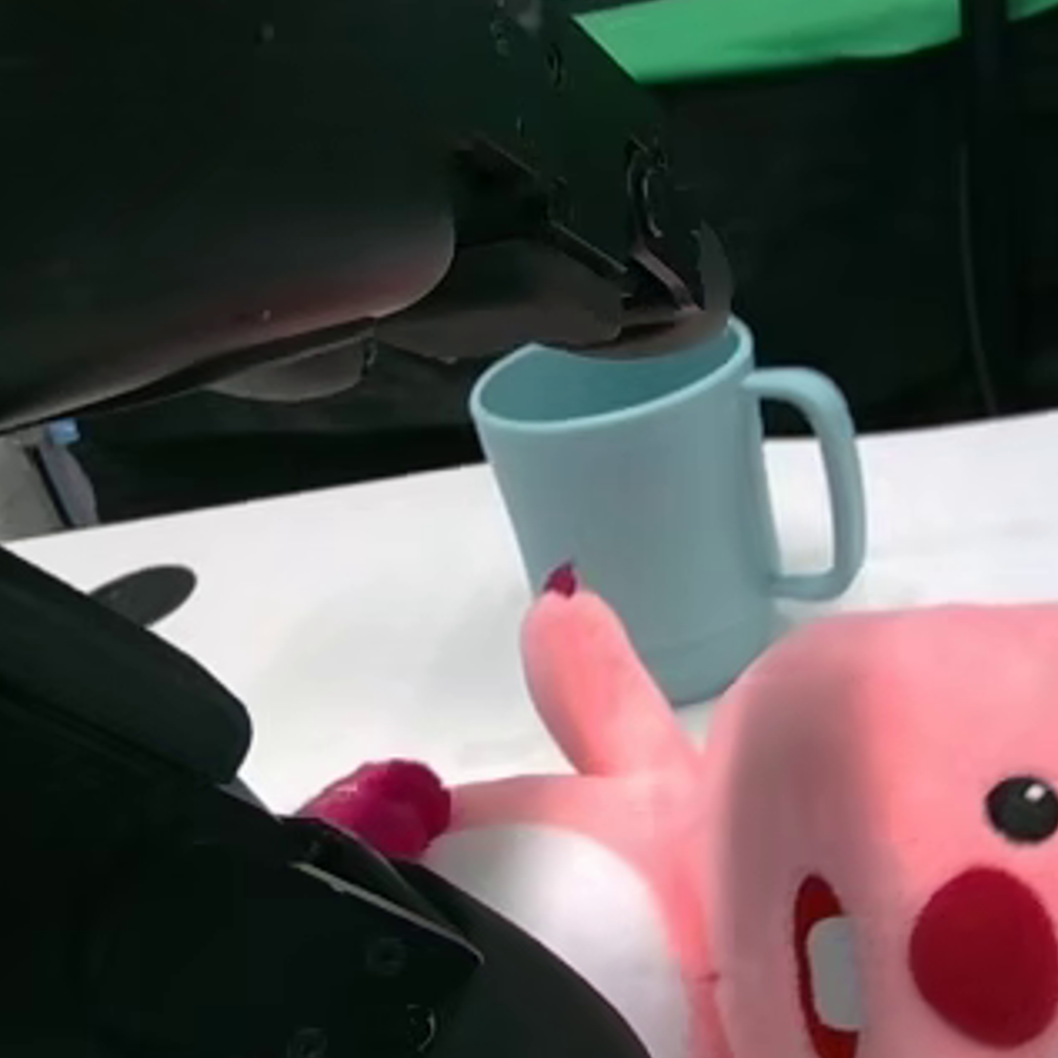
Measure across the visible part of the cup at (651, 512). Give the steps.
Physical size ~ 9.5 cm
Endpoints: (520, 558), (854, 441)
Size in pixels = sqrt((854 - 520)**2 + (558 - 441)**2) = 354 px
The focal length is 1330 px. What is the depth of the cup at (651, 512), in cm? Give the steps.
Distance from the camera = focal length * physical size / size in pixels = 1330 * 9.5 / 354 = 35.7 cm
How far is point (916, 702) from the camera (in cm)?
19.2
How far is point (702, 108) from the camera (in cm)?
83.2
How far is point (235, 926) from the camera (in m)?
0.108
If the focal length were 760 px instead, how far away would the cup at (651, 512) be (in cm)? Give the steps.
Distance from the camera = focal length * physical size / size in pixels = 760 * 9.5 / 354 = 20.4 cm
